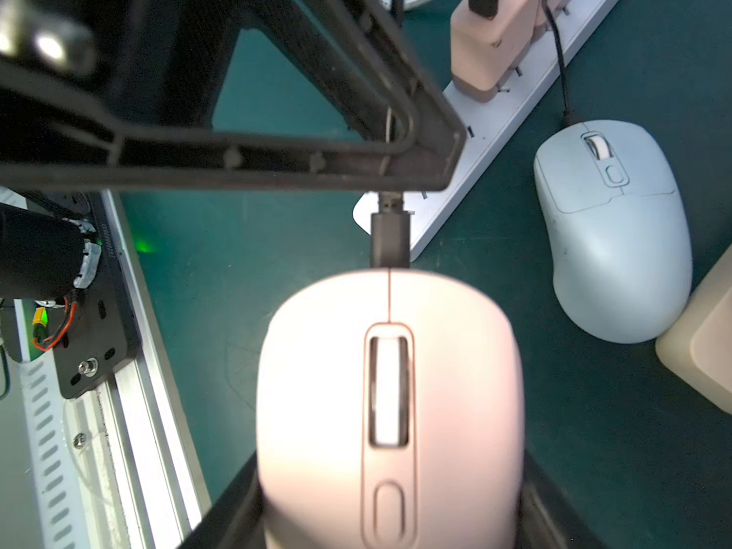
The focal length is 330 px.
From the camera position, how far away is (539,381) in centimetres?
17.6

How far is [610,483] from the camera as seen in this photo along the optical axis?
158mm

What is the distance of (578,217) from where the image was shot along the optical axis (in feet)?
0.509

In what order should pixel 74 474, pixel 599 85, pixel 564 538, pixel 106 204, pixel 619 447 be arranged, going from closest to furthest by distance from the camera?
pixel 564 538 → pixel 619 447 → pixel 599 85 → pixel 74 474 → pixel 106 204

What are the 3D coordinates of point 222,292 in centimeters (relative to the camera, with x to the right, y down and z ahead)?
(-10.6, 1.2, 25.0)

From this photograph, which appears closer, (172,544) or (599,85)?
(599,85)

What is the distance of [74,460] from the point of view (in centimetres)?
25.9

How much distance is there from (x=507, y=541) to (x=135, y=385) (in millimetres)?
278

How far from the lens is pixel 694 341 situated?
0.136m

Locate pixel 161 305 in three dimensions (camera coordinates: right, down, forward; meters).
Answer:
(-0.159, 0.022, 0.265)

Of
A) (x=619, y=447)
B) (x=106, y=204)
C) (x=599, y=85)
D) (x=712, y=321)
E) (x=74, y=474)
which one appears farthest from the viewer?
(x=106, y=204)

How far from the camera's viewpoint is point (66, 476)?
0.259 metres

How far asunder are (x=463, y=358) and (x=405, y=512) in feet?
0.095

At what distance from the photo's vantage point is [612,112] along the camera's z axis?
0.187 meters

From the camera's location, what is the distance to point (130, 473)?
0.244 metres

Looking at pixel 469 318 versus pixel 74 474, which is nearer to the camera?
pixel 469 318

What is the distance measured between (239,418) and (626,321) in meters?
0.233

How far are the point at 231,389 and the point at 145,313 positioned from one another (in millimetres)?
97

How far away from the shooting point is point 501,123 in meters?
0.181

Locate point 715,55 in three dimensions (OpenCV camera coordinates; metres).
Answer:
(0.203, -0.118, 0.176)

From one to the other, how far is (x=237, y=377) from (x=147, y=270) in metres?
0.121

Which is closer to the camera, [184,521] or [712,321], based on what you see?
[712,321]

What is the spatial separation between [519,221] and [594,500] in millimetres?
140
